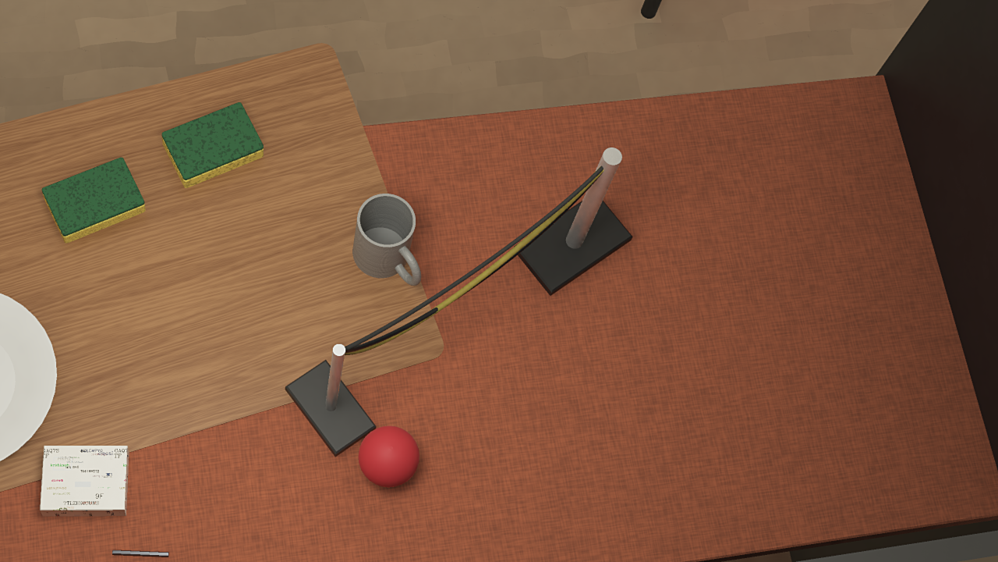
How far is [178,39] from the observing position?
2.886m

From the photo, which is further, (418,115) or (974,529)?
(418,115)

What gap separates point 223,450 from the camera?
1851 mm

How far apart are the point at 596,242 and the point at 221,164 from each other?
0.445m

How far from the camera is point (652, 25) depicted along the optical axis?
119.12 inches

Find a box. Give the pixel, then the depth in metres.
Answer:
(84, 481), 1.788 metres

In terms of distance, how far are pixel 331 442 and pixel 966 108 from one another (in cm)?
81.7

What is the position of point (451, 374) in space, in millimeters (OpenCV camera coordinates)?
(-55, 106, 1920)

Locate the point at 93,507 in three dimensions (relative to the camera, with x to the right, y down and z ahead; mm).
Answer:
(-427, 239, 1779)

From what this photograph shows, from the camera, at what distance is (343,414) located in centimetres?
186.8

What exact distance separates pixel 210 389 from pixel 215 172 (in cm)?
26.0

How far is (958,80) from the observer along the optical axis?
1952 mm

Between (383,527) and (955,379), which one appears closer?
(383,527)

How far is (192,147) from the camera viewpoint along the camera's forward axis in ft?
6.390

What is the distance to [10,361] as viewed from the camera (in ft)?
6.069

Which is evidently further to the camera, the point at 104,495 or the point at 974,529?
the point at 974,529

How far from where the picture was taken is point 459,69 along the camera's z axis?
2.939 m

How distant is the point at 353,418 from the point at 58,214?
1.327 ft
